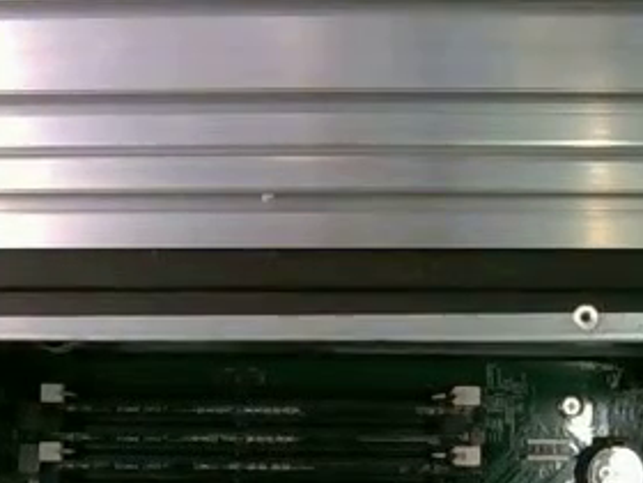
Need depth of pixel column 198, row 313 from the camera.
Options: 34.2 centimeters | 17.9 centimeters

17.9 centimeters

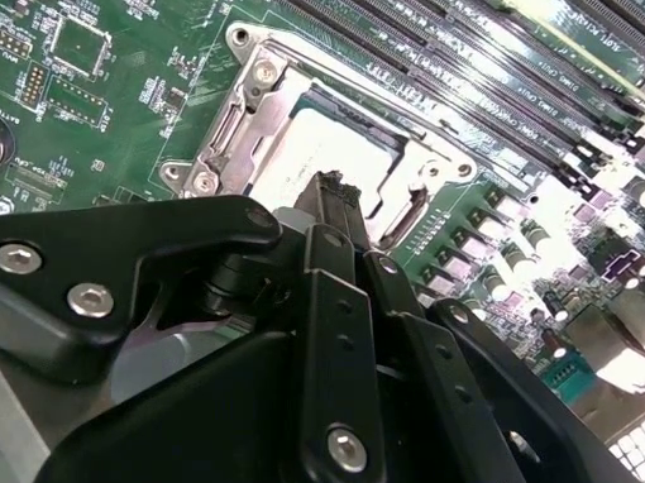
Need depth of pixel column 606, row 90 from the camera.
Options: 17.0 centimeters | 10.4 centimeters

17.0 centimeters

